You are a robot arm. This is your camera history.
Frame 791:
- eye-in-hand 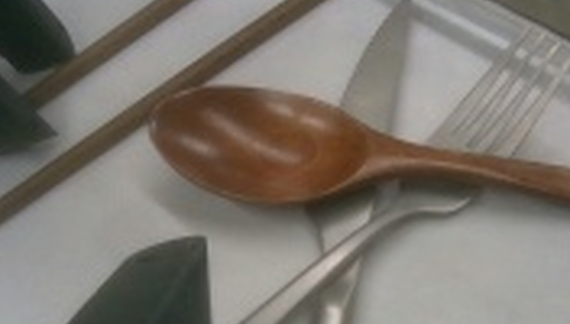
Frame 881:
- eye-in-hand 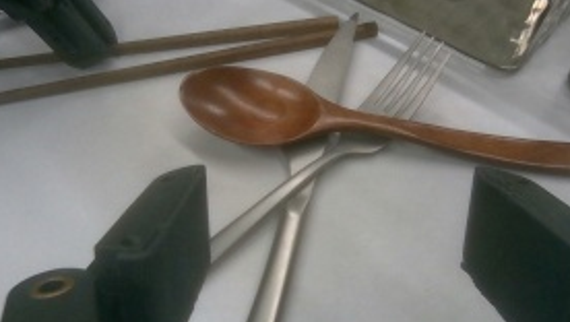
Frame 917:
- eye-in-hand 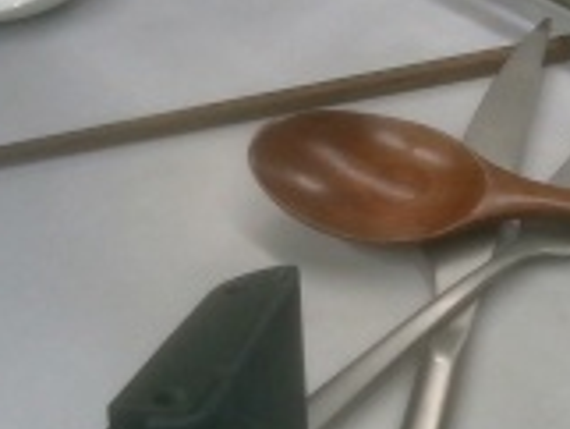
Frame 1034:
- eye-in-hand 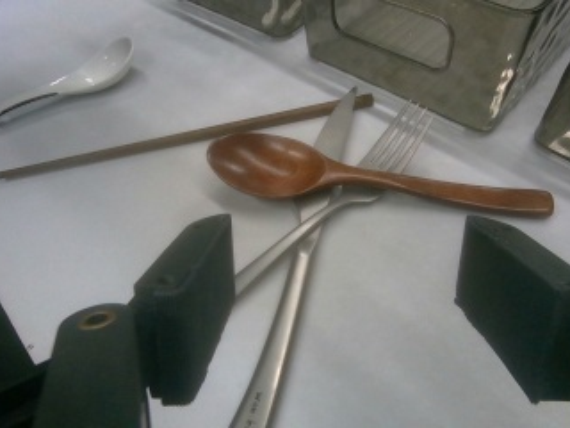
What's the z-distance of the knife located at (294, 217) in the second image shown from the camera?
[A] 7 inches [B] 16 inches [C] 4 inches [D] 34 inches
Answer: [A] 7 inches
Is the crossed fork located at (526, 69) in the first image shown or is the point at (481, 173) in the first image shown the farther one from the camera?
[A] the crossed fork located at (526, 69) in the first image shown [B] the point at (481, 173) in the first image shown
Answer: [A] the crossed fork located at (526, 69) in the first image shown
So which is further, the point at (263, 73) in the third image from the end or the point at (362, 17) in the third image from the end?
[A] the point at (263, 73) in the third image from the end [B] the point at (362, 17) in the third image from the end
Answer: [B] the point at (362, 17) in the third image from the end
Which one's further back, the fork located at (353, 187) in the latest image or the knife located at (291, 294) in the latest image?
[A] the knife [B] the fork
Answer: [B] the fork
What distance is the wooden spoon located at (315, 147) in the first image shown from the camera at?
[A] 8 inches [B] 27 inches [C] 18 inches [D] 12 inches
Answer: [A] 8 inches
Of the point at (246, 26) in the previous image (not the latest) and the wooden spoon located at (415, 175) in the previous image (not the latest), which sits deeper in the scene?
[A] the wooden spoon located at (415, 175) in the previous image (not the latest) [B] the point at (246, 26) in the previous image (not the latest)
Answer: [B] the point at (246, 26) in the previous image (not the latest)
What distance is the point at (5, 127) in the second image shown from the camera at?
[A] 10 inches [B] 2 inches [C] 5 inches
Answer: [A] 10 inches
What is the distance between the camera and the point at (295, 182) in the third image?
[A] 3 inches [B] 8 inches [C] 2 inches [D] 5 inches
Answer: [B] 8 inches
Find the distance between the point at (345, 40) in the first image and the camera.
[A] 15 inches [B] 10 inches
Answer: [B] 10 inches
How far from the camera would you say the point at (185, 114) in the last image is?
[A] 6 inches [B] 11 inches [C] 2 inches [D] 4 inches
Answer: [B] 11 inches
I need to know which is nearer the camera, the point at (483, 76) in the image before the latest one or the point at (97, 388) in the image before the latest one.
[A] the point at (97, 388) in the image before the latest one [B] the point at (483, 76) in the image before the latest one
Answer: [A] the point at (97, 388) in the image before the latest one
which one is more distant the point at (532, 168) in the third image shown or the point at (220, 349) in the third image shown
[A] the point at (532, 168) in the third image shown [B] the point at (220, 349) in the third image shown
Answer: [A] the point at (532, 168) in the third image shown
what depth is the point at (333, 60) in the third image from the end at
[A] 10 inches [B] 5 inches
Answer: [A] 10 inches
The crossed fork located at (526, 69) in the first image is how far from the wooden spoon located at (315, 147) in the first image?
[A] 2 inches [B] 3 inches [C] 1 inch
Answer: [B] 3 inches
